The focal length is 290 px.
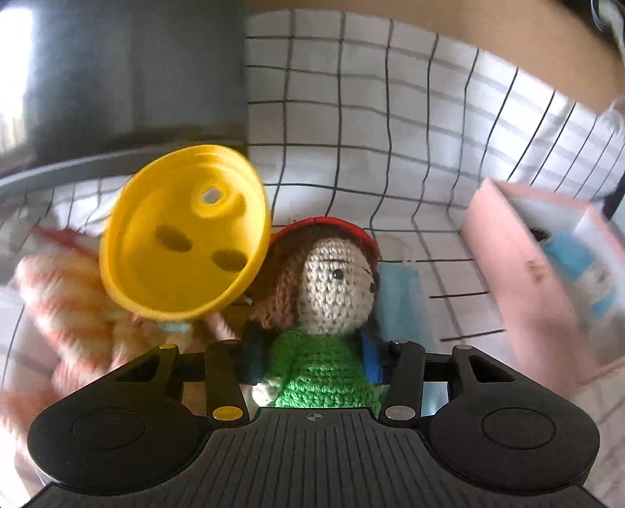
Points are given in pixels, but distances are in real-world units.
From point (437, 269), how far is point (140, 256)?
20.7cm

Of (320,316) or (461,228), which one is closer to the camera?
(320,316)

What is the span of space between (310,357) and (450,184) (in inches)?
9.19

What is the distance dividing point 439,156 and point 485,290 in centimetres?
13.2

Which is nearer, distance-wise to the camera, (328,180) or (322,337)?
(322,337)

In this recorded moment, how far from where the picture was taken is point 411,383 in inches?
2.81

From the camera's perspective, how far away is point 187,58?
0.383 ft

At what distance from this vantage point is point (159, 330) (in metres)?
0.13

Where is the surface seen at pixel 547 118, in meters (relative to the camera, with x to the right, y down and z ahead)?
(0.247, -0.145, 0.210)

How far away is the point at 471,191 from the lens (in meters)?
0.27

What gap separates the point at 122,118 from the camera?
0.13 meters

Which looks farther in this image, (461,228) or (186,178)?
(461,228)

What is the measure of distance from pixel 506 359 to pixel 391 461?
0.17 m

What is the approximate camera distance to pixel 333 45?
215mm

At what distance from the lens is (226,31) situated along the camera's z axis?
0.11 m

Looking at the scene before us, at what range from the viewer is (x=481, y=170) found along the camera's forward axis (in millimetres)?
273

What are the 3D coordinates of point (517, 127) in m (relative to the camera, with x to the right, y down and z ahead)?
(0.219, -0.138, 0.238)

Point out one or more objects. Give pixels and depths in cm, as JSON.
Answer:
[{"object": "crochet doll", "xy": [331, 297], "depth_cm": 11.6}, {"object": "yellow lid", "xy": [183, 231], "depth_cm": 13.8}]
